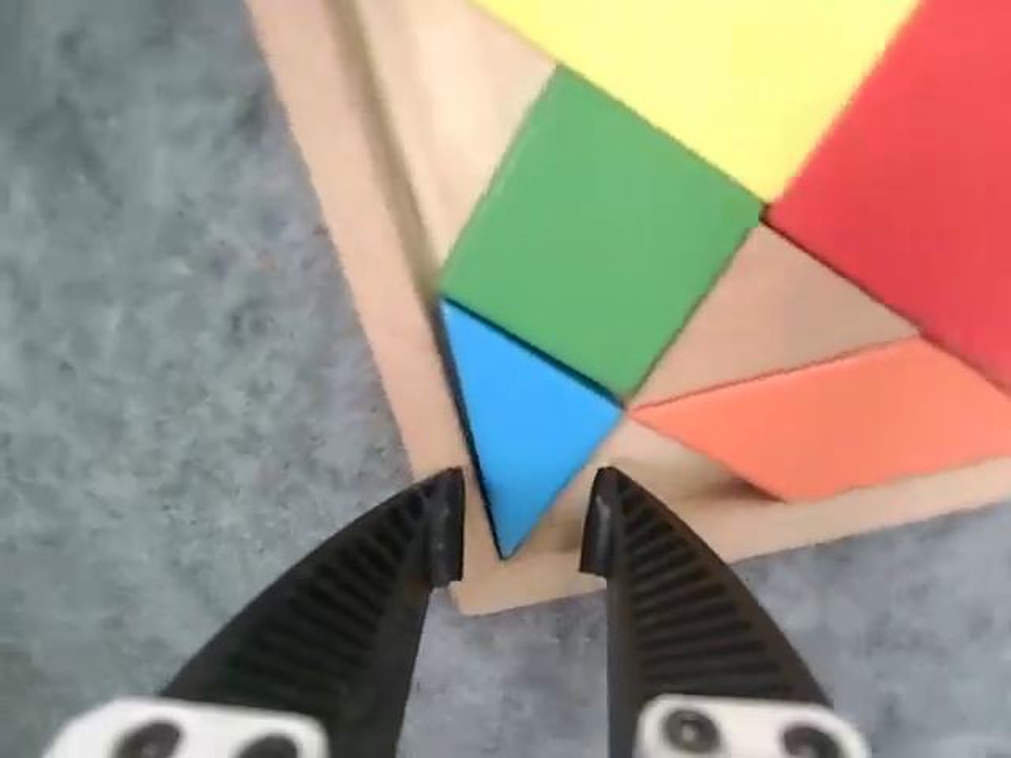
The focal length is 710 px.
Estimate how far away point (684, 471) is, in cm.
12.8
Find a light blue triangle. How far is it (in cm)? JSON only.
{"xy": [539, 422], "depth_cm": 11.7}
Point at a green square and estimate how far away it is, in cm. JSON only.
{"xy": [602, 229], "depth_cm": 10.5}
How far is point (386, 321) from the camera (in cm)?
10.7
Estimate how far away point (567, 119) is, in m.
0.099
